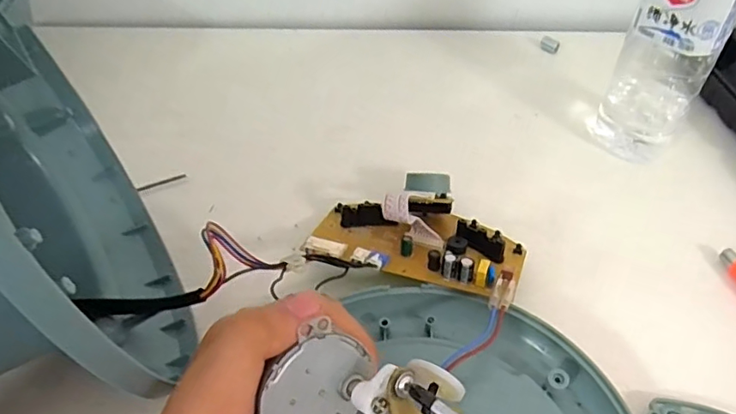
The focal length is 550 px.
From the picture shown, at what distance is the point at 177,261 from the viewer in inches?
15.37

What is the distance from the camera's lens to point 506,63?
1.799 feet

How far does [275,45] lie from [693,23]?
1.217ft

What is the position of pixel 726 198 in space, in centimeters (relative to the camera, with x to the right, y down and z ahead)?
(28.6, -0.7, 41.3)

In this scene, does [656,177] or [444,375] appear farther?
[656,177]

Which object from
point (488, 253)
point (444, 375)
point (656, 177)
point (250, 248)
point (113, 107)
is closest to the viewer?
point (444, 375)

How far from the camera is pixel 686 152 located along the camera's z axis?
0.447 meters

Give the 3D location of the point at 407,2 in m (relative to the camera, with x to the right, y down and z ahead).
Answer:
(0.041, -0.205, 0.562)

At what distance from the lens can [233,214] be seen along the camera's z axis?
1.383 ft

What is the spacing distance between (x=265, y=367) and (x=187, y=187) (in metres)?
0.261

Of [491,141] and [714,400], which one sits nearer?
[714,400]

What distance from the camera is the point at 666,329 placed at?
1.125 ft

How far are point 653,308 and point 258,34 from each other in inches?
17.32

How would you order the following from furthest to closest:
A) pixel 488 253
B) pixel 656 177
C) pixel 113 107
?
pixel 113 107 → pixel 656 177 → pixel 488 253

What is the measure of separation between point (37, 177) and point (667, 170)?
17.97 inches

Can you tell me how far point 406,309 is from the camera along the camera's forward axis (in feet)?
1.138

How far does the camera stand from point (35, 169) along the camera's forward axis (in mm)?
353

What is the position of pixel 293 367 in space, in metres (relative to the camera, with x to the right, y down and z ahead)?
(-0.028, 0.061, 0.207)

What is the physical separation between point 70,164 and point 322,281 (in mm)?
183

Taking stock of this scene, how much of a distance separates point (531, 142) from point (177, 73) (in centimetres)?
32.9

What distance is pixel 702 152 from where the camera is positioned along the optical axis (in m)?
0.444

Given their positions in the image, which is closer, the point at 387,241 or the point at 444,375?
the point at 444,375

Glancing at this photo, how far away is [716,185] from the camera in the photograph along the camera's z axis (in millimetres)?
422
